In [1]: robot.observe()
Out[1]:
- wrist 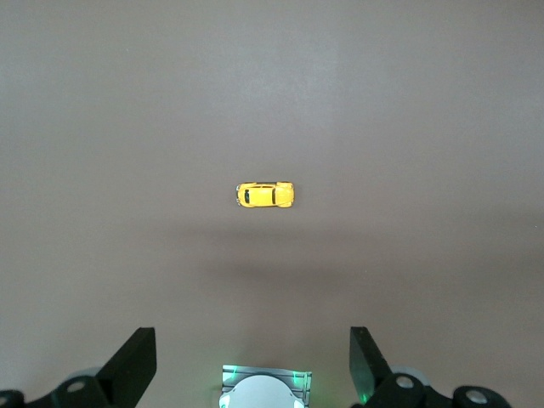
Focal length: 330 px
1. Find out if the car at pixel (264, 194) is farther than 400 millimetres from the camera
yes
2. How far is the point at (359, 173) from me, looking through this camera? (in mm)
Close to 627 millimetres.
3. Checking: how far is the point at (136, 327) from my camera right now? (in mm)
Approximately 706 millimetres.
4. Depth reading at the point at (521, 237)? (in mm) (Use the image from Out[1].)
The point at (521, 237) sits about 644 millimetres away.
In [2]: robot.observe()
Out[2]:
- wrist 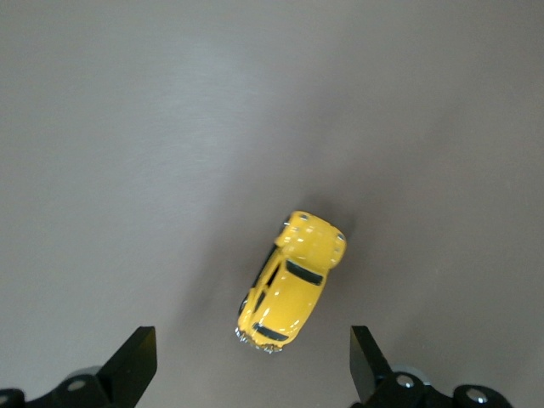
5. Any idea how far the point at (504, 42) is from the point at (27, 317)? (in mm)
About 417 millimetres, straight-line.
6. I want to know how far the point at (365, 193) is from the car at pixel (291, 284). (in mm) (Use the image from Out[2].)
Close to 91 millimetres.
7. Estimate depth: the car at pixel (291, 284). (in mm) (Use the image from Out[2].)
That's 226 millimetres.
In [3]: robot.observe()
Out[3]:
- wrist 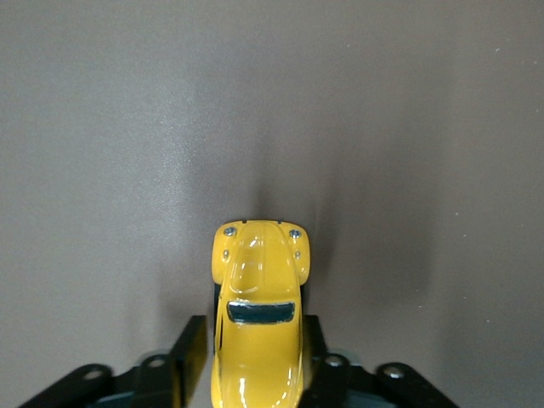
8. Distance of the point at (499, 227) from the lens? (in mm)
Around 182 millimetres.
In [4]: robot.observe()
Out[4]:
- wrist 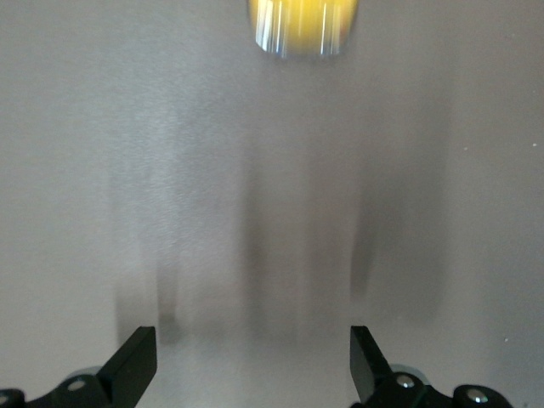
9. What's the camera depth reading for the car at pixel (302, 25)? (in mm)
I'd say 148 millimetres.
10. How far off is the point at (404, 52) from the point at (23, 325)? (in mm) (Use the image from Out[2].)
Approximately 351 millimetres.
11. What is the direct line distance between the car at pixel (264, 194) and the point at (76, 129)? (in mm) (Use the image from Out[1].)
My estimate is 380 millimetres.
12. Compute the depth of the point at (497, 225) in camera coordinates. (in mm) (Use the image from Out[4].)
Looks like 166 millimetres.
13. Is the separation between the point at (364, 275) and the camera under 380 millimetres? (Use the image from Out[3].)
yes
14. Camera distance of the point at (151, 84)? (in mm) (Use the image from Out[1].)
I'd say 603 millimetres.
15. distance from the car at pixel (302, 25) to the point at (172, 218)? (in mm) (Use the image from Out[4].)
Around 106 millimetres.
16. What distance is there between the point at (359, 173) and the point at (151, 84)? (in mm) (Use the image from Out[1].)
~420 millimetres
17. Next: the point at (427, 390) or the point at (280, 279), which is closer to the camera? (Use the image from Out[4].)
Pretty sure it's the point at (427, 390).
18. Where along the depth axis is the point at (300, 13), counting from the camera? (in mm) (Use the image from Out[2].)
235 millimetres, roughly.
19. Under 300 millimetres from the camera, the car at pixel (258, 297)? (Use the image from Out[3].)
yes
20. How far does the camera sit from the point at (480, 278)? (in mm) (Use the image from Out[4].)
That's 168 millimetres.
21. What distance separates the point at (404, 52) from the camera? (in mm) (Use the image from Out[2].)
It's roughly 245 millimetres from the lens.
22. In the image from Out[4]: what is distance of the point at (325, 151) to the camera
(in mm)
Maybe 156 millimetres.
